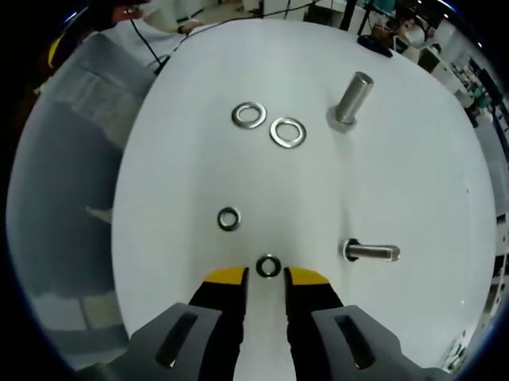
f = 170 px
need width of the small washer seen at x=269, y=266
0.8 inches
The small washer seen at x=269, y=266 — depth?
4.7 inches
